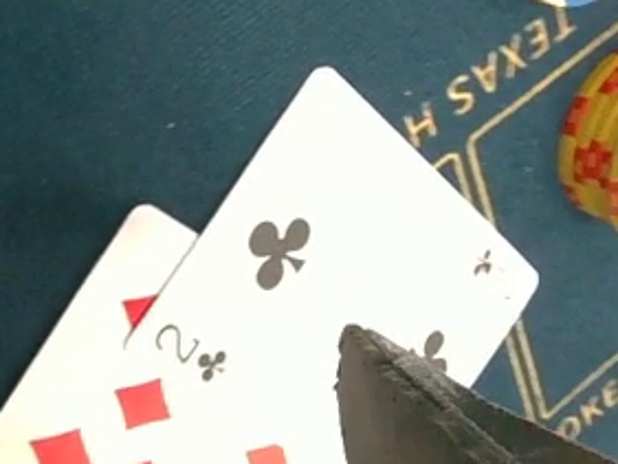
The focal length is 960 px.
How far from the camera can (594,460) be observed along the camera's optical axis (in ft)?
0.33

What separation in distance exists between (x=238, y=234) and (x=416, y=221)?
4.3 cm

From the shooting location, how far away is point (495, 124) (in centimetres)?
20.7

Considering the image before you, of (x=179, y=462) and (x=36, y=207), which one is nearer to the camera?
(x=36, y=207)

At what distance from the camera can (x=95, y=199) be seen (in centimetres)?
15.5

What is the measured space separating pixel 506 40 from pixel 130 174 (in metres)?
0.09

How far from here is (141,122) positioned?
0.15 m

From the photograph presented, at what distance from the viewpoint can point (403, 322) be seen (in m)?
0.21

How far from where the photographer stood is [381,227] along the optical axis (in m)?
0.20

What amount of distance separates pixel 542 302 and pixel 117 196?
119 millimetres

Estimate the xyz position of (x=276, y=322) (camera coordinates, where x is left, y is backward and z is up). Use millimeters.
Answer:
(7, -188, -18)

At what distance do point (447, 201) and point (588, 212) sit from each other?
40 millimetres

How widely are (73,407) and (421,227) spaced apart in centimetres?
8.1

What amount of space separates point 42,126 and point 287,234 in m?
0.06

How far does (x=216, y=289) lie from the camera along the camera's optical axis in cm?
17.7

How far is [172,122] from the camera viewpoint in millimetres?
159

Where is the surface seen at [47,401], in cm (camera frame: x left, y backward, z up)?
(4.6, -16.2, -3.0)

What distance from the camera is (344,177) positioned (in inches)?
7.31

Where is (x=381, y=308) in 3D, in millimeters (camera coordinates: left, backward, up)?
(-14, -204, -16)

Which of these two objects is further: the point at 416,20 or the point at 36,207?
the point at 416,20
